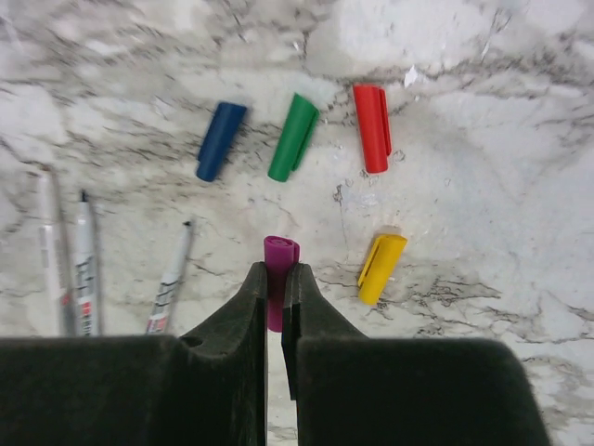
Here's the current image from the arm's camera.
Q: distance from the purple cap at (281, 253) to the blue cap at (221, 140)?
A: Approximately 7.1 centimeters.
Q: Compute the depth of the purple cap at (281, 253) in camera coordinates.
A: It's 13.7 centimeters away.
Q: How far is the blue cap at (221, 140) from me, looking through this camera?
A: Maybe 17.5 centimeters.
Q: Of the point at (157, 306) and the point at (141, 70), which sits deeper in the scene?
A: It would be the point at (157, 306).
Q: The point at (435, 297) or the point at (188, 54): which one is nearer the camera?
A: It's the point at (188, 54).
